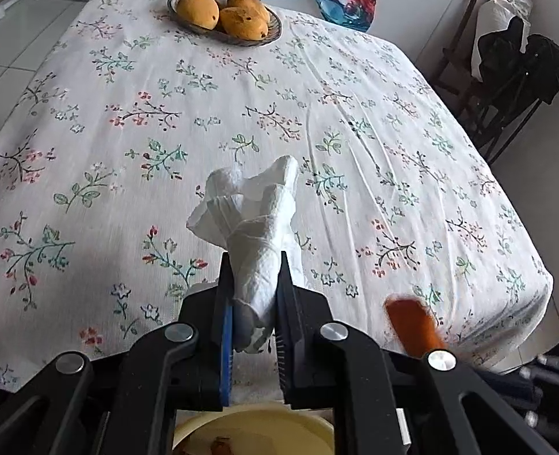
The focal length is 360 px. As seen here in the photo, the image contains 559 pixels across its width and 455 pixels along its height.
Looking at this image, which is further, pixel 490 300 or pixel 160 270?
pixel 490 300

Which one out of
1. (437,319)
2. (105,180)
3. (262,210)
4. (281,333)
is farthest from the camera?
(437,319)

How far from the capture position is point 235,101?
0.992ft

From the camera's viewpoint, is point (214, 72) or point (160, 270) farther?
point (214, 72)

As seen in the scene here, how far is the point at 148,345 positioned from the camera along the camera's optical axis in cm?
7.1

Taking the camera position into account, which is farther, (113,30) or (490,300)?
(113,30)

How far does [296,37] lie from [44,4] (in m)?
1.277

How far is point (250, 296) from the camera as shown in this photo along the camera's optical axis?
0.316 feet

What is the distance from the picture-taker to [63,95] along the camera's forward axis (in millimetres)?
223

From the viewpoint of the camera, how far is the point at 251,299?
0.096m

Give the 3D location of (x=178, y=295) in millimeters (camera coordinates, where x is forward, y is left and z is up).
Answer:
(179, 52, -37)

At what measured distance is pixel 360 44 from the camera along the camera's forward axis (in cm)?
50.9

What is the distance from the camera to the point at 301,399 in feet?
0.238

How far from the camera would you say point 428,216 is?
305 millimetres

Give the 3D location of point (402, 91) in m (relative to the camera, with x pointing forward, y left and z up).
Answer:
(0.450, -0.176, 0.183)

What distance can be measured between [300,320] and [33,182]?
181 mm

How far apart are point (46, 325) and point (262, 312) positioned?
0.119 meters

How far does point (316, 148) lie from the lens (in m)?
0.303

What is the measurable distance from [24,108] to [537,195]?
4.998 feet

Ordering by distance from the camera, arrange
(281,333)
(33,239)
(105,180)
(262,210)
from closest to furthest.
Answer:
1. (281,333)
2. (262,210)
3. (33,239)
4. (105,180)

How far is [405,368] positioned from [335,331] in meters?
0.021

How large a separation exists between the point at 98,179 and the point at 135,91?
10.3cm

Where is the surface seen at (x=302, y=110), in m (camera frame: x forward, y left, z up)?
(0.334, -0.024, 0.113)
